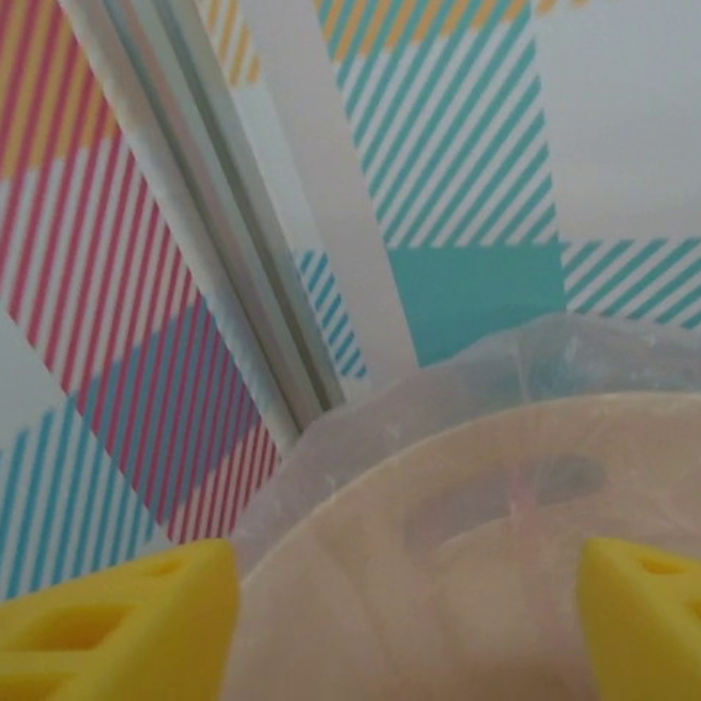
### If I wanted my jaws lined up with the metal post at pixel 221,234, how far would I slide sideways? No need to be exact.
left 4 inches

### how far forward must the claw go to be level with the metal post at pixel 221,234
No need to be exact.
approx. 8 inches

